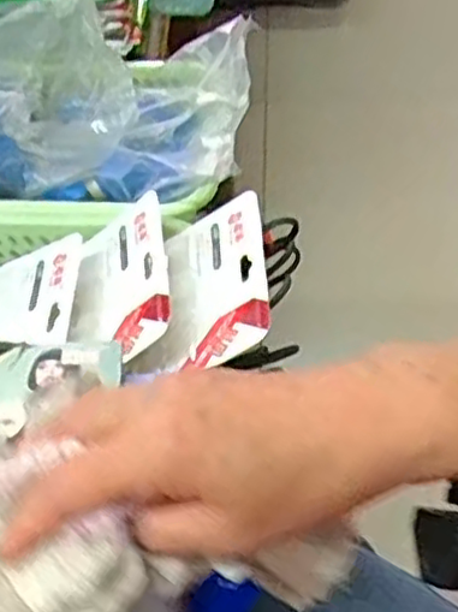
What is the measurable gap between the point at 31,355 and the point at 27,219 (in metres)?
0.210

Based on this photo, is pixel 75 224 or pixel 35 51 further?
pixel 35 51

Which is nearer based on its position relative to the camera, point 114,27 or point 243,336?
point 243,336

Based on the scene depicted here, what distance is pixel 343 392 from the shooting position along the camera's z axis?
282mm

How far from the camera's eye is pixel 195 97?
2.242 feet

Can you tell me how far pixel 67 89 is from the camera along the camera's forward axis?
703mm

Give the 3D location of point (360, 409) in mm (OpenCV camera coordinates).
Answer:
(46, 36, 275)

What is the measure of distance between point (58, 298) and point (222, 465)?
0.942 ft

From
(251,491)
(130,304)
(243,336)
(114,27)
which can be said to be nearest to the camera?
(251,491)

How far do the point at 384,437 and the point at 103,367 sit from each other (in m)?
0.200

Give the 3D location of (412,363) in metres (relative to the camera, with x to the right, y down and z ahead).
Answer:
(0.067, 0.021, 0.287)

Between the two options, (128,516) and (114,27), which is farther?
(114,27)

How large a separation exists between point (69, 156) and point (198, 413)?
41.1cm

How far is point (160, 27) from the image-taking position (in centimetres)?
102.6

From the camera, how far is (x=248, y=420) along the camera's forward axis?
10.76 inches

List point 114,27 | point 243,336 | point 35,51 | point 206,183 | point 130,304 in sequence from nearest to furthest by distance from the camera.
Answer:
point 243,336, point 130,304, point 206,183, point 35,51, point 114,27

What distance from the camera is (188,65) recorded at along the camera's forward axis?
2.475 feet

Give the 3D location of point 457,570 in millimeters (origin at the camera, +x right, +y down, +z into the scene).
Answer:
(88, 102, 300)

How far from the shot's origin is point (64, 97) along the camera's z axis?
0.708 m

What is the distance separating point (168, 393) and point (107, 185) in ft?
1.260

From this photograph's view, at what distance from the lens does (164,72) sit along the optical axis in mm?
778

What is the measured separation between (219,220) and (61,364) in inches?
7.49

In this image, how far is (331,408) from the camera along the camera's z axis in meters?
0.277
